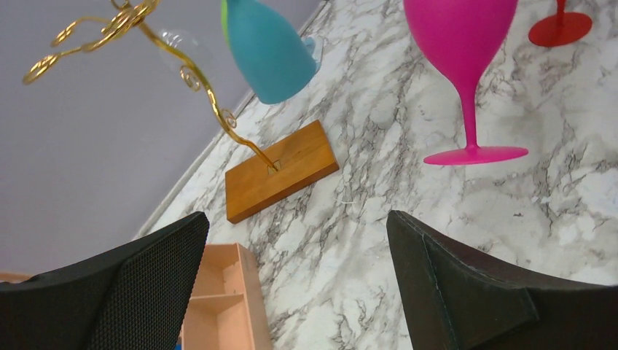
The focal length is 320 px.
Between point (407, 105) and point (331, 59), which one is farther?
point (331, 59)

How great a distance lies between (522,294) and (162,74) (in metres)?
0.730

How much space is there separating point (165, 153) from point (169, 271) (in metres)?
0.656

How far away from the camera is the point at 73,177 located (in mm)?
579

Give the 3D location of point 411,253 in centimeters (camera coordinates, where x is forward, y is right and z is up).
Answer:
(11.7, 3.7, -2.8)

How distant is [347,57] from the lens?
68.6 cm

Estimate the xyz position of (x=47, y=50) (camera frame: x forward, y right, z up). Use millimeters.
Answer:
(511, -435, 210)

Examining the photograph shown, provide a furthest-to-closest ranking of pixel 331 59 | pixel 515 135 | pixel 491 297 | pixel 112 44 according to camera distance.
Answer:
pixel 331 59
pixel 112 44
pixel 515 135
pixel 491 297

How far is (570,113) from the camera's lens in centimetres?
38.7

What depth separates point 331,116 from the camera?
59.8cm

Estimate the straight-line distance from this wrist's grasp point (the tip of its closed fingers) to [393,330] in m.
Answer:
0.262

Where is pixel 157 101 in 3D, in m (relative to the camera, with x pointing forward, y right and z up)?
(0.659, -0.325, 0.162)

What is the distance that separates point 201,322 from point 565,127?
51.1 cm

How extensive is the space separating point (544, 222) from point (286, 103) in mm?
518

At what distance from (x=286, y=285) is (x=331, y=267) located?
0.070 meters

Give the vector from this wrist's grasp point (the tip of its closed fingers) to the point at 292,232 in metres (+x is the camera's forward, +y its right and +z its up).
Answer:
(0.336, -0.023, -0.063)

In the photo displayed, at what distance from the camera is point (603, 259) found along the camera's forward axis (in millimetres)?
294

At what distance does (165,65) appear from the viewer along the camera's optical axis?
0.650m

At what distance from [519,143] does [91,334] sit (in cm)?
45.9

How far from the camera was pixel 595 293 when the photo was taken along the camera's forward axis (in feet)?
0.139

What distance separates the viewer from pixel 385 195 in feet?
1.460

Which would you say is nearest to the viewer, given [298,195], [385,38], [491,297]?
[491,297]

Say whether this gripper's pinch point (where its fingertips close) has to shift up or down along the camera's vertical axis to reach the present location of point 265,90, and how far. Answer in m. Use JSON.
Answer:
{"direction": "up", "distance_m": 0.121}

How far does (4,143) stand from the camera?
50.1 cm

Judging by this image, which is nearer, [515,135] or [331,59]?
[515,135]

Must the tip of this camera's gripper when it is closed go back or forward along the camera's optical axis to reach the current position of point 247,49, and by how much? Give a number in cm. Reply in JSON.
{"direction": "forward", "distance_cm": 18.1}

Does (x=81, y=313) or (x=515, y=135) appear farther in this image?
(x=515, y=135)
